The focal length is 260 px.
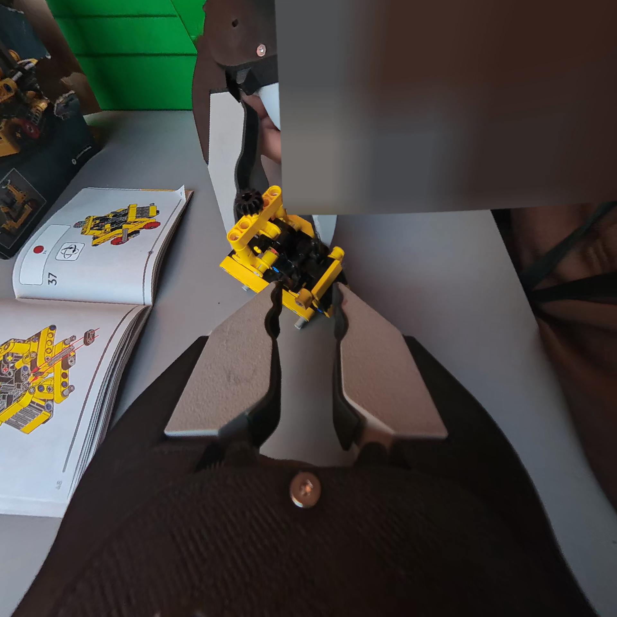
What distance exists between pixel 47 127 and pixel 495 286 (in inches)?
14.87

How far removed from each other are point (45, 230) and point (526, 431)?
0.36 metres

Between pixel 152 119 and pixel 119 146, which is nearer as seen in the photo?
pixel 119 146

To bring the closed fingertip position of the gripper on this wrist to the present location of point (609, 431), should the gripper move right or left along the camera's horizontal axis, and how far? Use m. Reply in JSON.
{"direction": "right", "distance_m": 0.159}

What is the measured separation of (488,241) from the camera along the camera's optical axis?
0.21m

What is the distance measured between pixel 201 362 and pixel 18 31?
0.925 feet

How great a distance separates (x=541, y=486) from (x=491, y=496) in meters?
0.13

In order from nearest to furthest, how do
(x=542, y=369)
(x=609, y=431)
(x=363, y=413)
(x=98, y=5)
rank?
(x=363, y=413) < (x=609, y=431) < (x=542, y=369) < (x=98, y=5)

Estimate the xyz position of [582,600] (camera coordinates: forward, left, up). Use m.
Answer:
(0.041, -0.043, -0.046)

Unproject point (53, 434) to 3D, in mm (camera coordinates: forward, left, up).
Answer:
(139, 136, -67)

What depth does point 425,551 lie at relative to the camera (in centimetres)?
4.2

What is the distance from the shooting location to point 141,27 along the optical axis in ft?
0.75

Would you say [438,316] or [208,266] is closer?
[438,316]

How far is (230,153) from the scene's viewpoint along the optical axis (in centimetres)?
15.9

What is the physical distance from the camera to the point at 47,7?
0.20 m

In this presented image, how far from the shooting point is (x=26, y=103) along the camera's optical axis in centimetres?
19.7

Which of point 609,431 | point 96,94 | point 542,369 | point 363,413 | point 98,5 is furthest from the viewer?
point 96,94

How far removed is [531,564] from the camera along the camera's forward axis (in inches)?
1.69

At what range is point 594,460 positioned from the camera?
13.9cm

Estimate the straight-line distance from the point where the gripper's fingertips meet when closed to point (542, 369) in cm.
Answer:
15.8

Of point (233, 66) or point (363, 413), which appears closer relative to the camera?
point (363, 413)

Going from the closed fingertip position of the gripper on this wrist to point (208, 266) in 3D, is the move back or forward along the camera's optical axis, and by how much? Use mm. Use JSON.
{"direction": "forward", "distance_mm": 49}

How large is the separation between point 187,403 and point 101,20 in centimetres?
34.8

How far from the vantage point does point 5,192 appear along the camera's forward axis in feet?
0.64

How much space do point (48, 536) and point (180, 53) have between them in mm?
374

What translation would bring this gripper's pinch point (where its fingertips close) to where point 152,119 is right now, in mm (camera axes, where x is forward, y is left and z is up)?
(135, 173, 195)

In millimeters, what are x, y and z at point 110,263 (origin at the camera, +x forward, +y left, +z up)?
(186, 142, 32)
